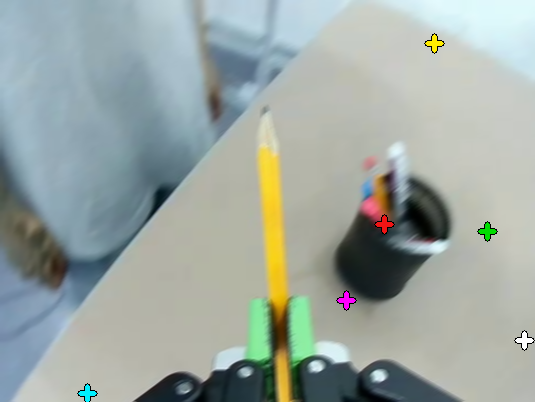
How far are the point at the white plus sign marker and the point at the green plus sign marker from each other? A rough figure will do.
0.14 meters
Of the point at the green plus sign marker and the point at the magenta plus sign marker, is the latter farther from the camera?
no
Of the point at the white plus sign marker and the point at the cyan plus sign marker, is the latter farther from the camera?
no
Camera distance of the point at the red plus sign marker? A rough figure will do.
0.32 meters
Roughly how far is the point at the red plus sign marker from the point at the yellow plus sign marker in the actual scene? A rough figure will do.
0.54 meters
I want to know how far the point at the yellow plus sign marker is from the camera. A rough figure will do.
0.69 meters
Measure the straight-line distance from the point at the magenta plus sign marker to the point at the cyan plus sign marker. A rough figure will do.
0.26 meters
